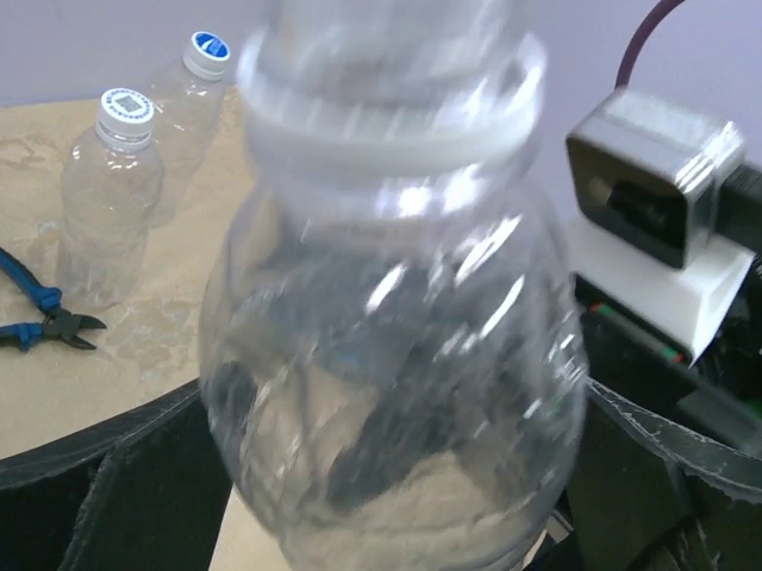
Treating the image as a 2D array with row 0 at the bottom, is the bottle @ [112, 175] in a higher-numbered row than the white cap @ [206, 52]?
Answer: no
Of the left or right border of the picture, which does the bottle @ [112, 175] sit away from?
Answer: right
